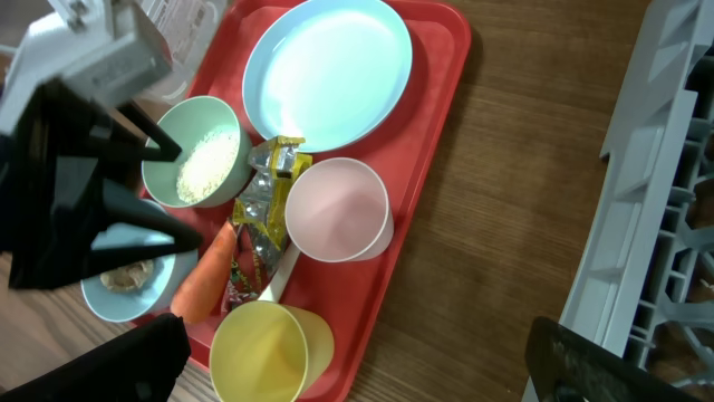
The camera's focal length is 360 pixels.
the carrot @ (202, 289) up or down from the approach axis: down
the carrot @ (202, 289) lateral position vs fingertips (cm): left by 13.9
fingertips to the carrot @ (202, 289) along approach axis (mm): 193
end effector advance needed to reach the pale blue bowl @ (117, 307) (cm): 20.7
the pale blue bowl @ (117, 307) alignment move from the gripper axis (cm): left by 23.6, down by 17.4
